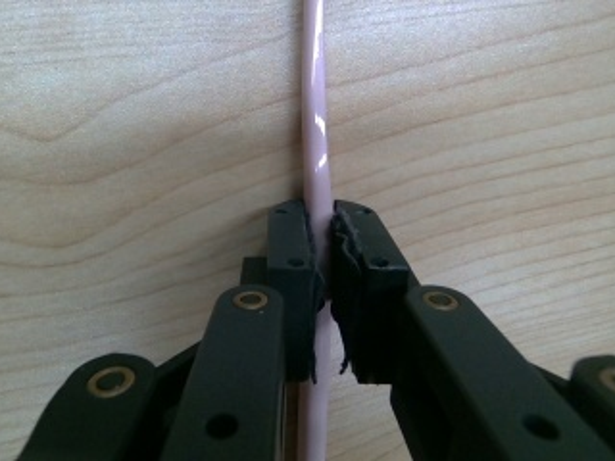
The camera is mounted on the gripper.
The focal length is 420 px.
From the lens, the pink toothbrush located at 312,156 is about 10.4 cm away.
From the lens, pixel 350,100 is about 10.5 cm away.
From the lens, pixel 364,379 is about 8.4 cm away.
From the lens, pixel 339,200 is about 10.5 cm away.
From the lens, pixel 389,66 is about 10.5 cm away.
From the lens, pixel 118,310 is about 10.2 cm away.
